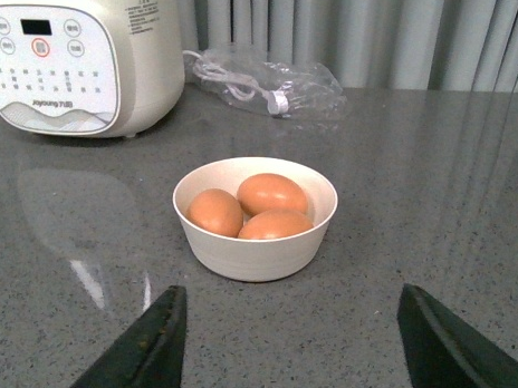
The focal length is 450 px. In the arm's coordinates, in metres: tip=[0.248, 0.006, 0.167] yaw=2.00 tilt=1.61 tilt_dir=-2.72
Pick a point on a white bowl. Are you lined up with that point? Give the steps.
White bowl: pixel (253, 251)
Going straight down, the gripper lands: below the image
Error right in the image: about -0.008 m
Error up in the image: about 0.156 m
Image right, in the arm's axes = (cos(yaw), sin(yaw)) = (cos(2.00), sin(2.00)) = (-0.416, 0.909)
Image up, in the arm's axes = (-sin(yaw), cos(yaw)) = (-0.909, -0.416)
Move = error right * image right + error up * image up = -0.008 * (-0.416, 0.909) + 0.156 * (-0.909, -0.416) = (-0.138, -0.072) m
Goal = tip + move = (0.248, 0.006) + (-0.138, -0.072) = (0.110, -0.066) m
Distance to move = sqrt((-0.138)^2 + (-0.072)^2) = 0.156 m
Lined up (within 0.02 m)? 0.156 >= 0.02, so no
